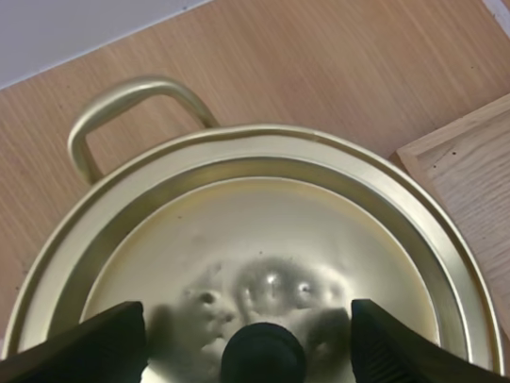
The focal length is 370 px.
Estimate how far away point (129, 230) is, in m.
0.133
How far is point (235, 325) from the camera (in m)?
0.126
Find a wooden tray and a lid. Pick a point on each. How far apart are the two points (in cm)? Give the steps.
Wooden tray: at (502, 167), depth ≈ 21.5 cm
Lid: at (230, 228), depth ≈ 13.5 cm
Difference in the image plane ≈ 15.2 cm
Depth difference = 21.5 − 13.5 = 8.0 cm
Total distance = √(difference in the image plane² + depth difference²) = √(15.2² + 8.0²) = 17.2 cm
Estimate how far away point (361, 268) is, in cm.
13.6
